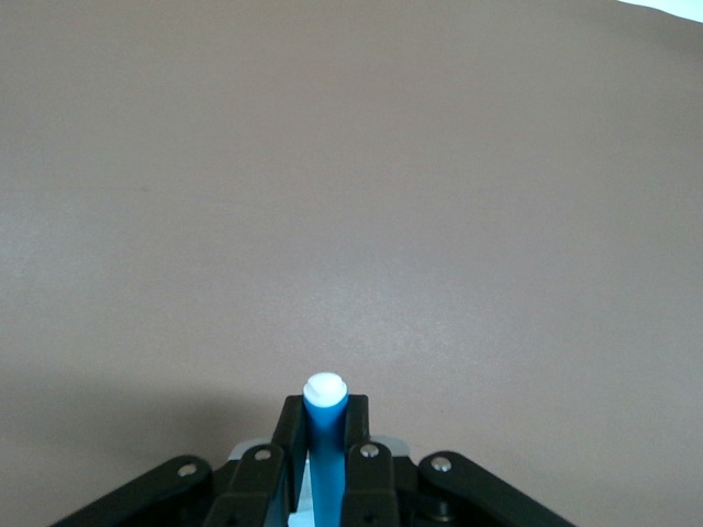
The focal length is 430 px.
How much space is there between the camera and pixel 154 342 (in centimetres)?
29.7

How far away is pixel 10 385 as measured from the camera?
0.281 meters

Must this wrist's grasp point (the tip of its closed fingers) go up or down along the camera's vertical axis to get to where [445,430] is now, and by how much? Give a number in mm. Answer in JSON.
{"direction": "down", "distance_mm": 59}

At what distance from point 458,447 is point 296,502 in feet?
0.663

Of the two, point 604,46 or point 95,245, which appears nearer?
point 95,245

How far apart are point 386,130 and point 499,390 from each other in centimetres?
22.7

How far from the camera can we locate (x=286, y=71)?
363mm

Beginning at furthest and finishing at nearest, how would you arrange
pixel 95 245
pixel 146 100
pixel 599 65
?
pixel 599 65, pixel 146 100, pixel 95 245

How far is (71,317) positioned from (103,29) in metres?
0.243

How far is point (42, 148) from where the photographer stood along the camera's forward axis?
323 mm

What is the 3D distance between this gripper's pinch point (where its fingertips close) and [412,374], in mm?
157

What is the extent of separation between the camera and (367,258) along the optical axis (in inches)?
12.96

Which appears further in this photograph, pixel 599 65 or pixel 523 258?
pixel 599 65

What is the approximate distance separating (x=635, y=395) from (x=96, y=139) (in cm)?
46.4

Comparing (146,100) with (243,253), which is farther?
(146,100)

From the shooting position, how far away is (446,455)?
0.366 feet

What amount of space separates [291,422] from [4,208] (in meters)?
0.306

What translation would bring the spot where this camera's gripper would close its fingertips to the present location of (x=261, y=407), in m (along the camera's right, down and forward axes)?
(-0.053, 0.039, 0.130)

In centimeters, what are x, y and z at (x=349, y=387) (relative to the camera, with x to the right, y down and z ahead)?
(-0.3, 8.7, 30.4)

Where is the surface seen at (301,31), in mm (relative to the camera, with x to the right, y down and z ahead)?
(-47, -208, 375)

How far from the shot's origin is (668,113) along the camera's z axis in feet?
1.299

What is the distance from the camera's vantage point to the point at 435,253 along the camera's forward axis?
0.336 metres

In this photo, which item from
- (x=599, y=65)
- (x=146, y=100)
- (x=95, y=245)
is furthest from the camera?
(x=599, y=65)

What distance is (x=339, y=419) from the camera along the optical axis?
0.147 meters

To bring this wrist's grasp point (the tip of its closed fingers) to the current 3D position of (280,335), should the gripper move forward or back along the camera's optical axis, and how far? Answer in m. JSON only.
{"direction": "forward", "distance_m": 0.144}

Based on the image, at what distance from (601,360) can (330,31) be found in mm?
359

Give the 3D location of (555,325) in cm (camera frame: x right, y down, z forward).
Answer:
(15.8, 4.7, 33.2)
